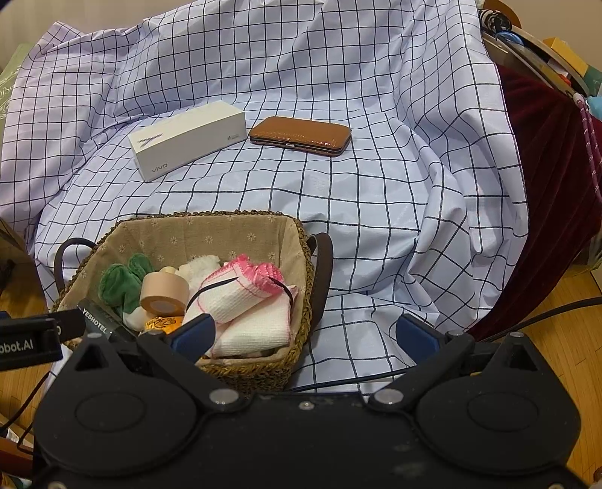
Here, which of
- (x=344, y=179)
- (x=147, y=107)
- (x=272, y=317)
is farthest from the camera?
(x=147, y=107)

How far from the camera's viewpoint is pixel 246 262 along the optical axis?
8.49 inches

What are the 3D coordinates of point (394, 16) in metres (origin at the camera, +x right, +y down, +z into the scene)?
(0.174, -0.469, 0.403)

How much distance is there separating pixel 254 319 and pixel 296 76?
1.752ft

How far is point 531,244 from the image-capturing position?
0.884 feet

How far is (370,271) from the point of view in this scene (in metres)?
0.309

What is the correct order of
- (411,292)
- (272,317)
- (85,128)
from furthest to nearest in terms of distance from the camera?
(85,128) > (411,292) > (272,317)

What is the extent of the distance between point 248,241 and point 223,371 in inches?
6.81

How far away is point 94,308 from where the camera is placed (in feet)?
0.658

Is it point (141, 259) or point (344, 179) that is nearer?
point (141, 259)

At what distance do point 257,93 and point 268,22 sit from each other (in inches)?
6.69

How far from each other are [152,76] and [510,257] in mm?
733

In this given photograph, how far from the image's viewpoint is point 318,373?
0.781 ft

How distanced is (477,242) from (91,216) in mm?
523

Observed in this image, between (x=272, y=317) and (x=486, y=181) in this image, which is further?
(x=486, y=181)

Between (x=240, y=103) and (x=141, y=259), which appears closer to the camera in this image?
(x=141, y=259)

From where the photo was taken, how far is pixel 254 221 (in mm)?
304

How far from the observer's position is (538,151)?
22.3 cm

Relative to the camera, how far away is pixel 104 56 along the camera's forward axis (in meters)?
0.433

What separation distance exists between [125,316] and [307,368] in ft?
0.621

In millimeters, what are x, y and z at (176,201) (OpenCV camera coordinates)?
(-164, -60, 320)

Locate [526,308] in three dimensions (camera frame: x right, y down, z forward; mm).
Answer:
(385, 104, 379)

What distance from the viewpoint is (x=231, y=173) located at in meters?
0.347
